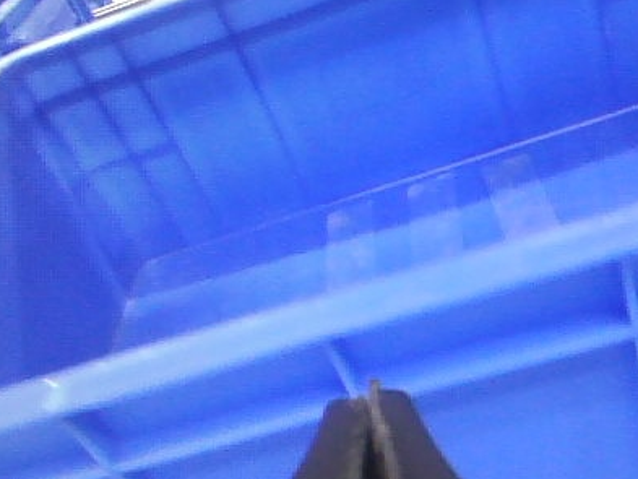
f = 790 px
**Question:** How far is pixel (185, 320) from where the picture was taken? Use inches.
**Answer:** 18.0 in

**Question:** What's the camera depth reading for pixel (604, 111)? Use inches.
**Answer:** 17.7 in

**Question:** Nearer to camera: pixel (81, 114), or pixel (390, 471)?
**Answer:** pixel (390, 471)

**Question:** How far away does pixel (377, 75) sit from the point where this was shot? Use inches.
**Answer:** 17.3 in

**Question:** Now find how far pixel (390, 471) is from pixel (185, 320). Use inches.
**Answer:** 14.9 in

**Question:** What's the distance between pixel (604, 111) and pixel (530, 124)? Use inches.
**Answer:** 1.7 in

